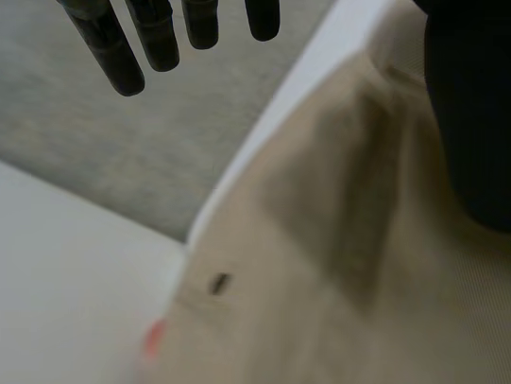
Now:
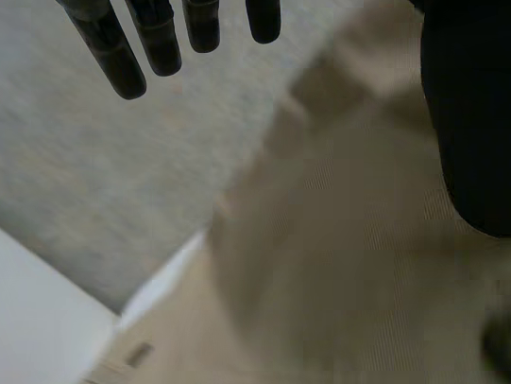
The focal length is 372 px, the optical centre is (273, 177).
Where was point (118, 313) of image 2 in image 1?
[184, 241]
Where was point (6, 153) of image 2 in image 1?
[40, 117]
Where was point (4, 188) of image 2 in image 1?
[49, 151]
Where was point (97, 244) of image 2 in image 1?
[148, 184]
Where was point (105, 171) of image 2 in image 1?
[135, 114]
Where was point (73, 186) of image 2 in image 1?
[110, 135]
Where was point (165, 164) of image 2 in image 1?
[190, 94]
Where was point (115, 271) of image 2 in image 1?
[170, 206]
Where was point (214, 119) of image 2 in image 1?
[226, 37]
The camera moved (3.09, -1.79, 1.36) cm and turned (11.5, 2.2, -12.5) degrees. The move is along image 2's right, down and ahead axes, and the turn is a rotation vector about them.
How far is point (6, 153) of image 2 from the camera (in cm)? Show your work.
Match in image 1: (40, 117)
Lens distortion: small
With the camera's turn undone = (40, 117) rotated by (-11.5, -2.2, 12.5) degrees = (37, 141)
Shift in x = 37 − 6 = 31 px
Pixels from centre = 37 − 273 = -236 px
Depth = (focal length × move right − pixels from centre × move ahead) / shift = (372 × 3.09 − (-236) × 1.36) / 31 = (1149.48 − (-320.96)) / 31 = 1470.44 / 31 = 47.4 cm
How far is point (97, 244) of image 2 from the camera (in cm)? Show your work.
Match in image 1: (148, 184)
Lens distortion: small
With the camera's turn undone = (148, 184) rotated by (-11.5, -2.2, 12.5) degrees = (123, 230)
Shift in x = 123 − 97 = 26 px
Pixels from centre = 123 − 273 = -150 px
Depth = (focal length × move right − pixels from centre × move ahead) / shift = (372 × 3.09 − (-150) × 1.36) / 26 = (1149.48 − (-204)) / 26 = 1353.48 / 26 = 52.1 cm
